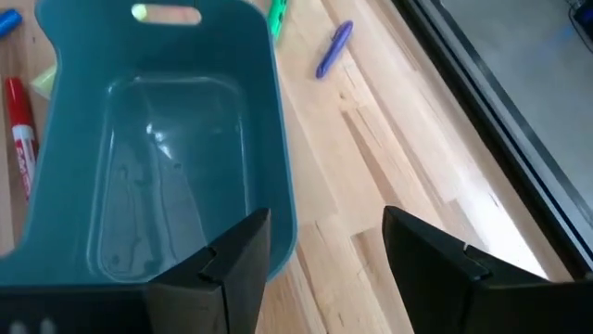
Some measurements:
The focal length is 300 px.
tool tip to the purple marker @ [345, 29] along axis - 26.7 cm
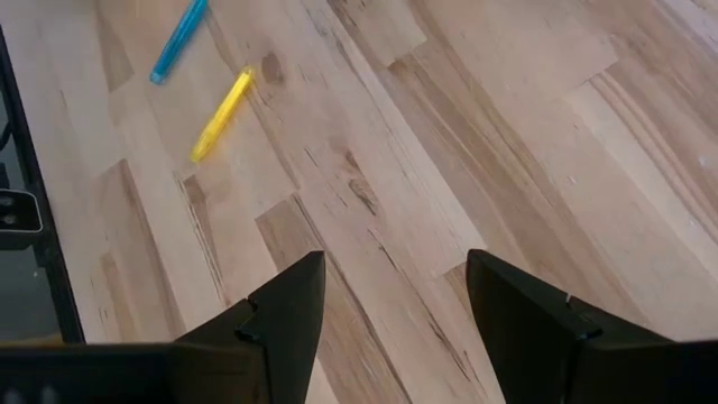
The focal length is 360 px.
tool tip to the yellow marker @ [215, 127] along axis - 19.4 cm
